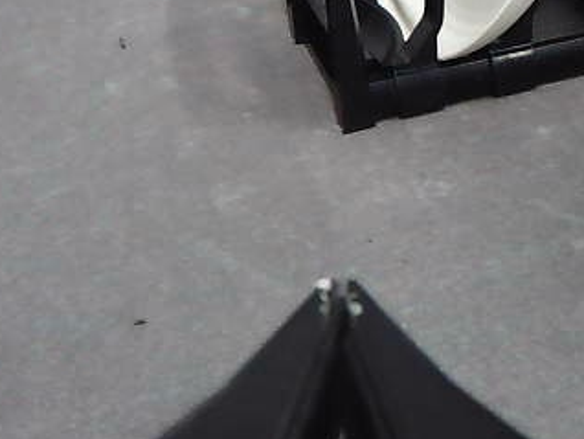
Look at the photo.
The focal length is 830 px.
estimated depth of the spot at pixel (96, 351) = 0.30 m.
estimated depth of the rack located at (472, 76) = 0.40 m.
estimated depth of the spot at pixel (37, 118) = 0.44 m.
estimated depth of the spot at pixel (511, 74) = 0.40 m.
estimated depth of the spot at pixel (78, 85) = 0.46 m.
estimated depth of the spot at pixel (443, 212) = 0.34 m.
the spot at pixel (362, 243) distance to camera = 0.33 m.
